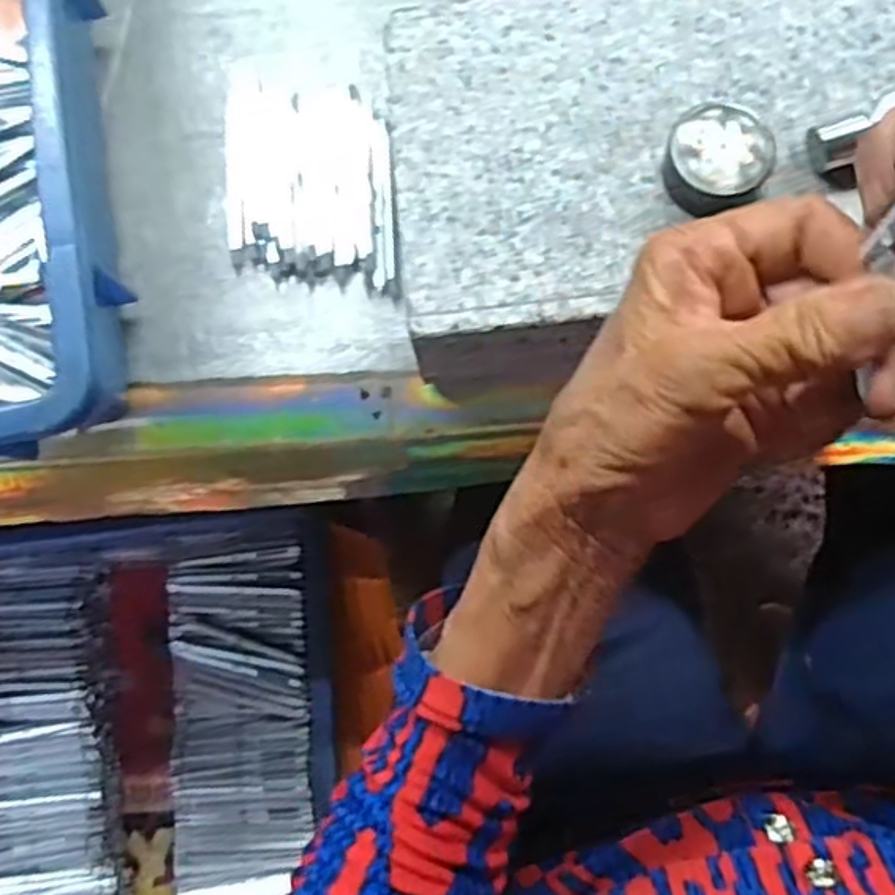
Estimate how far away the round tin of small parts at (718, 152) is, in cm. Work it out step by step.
Endpoints: (662, 159), (777, 159)
True size ≈ 4.3 cm
Size in the image = 777 - 662 = 115 px
Focal length ≈ 880 px
Depth = focal length × true size / size in the image = 880 × 4.3 / 115 = 32.9 cm
